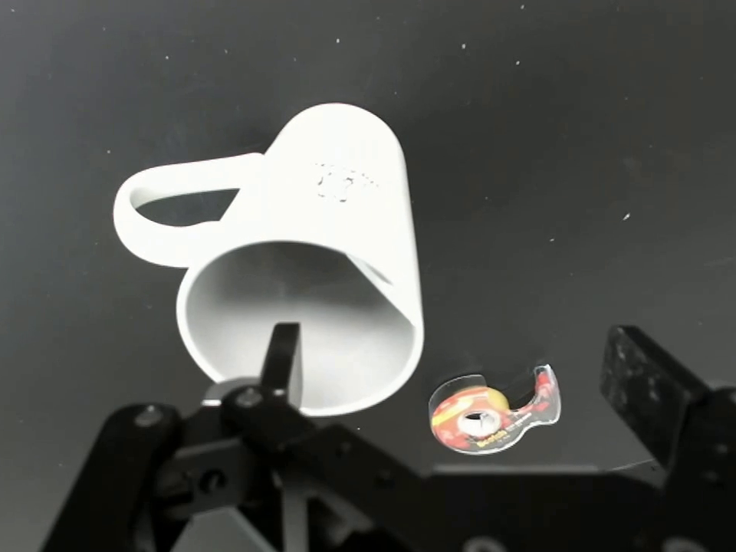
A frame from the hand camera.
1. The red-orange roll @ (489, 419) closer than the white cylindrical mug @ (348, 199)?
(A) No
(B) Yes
A
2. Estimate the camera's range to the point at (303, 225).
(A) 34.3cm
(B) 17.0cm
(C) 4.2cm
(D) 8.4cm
B
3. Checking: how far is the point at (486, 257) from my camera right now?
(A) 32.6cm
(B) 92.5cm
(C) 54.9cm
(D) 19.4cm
A
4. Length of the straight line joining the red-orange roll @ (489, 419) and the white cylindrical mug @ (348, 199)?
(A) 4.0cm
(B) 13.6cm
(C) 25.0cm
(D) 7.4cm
C
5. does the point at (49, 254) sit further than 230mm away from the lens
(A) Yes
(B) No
A
